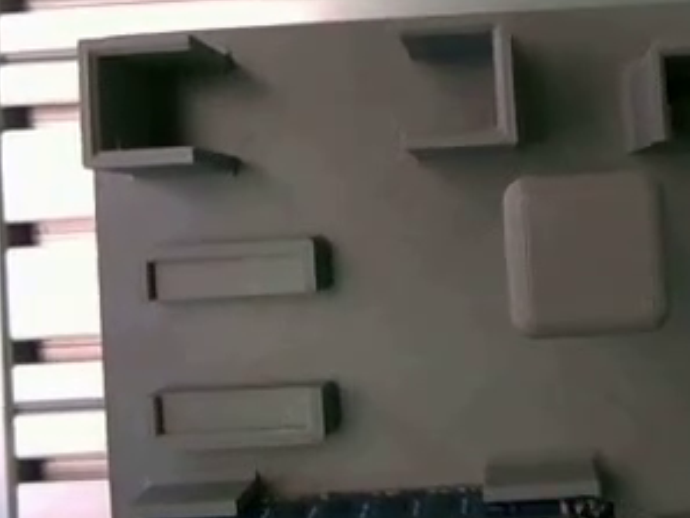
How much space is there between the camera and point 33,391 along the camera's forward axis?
33.2 cm

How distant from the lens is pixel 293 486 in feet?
1.022

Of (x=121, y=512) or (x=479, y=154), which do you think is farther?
(x=121, y=512)

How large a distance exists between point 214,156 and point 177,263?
3.8cm

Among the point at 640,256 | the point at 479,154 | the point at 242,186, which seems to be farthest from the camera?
the point at 242,186

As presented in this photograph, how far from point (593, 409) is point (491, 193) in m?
0.078

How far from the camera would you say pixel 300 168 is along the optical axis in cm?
30.7

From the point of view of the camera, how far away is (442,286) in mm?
301

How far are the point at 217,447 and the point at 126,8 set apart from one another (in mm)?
149

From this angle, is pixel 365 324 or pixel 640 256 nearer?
pixel 640 256

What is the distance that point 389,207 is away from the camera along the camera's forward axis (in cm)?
30.2

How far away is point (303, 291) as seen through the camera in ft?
0.980

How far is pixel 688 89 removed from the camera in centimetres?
27.4

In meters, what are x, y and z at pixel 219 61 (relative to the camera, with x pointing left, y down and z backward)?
(0.040, -0.064, -0.303)

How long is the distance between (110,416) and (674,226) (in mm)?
195

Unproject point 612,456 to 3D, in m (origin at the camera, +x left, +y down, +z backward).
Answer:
(-0.087, 0.065, -0.295)

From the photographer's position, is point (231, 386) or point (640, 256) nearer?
point (640, 256)

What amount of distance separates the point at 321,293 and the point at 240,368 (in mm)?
36

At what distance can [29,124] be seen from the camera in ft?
1.089

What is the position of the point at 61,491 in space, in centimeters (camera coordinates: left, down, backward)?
(9.3, 7.7, -33.1)

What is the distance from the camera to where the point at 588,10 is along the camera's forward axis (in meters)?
0.289

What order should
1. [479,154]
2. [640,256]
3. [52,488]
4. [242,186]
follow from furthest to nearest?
[52,488] > [242,186] > [479,154] > [640,256]

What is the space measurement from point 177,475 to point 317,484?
45mm
